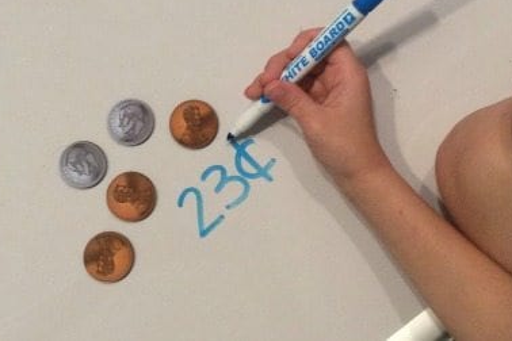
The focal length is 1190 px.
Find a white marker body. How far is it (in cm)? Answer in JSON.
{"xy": [304, 64], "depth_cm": 56.3}
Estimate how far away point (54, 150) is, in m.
0.59
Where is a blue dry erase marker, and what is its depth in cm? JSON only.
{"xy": [340, 27], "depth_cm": 54.8}
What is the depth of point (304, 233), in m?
0.59
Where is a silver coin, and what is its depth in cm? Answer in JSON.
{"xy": [83, 164], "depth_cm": 59.1}
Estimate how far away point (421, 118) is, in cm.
59.2
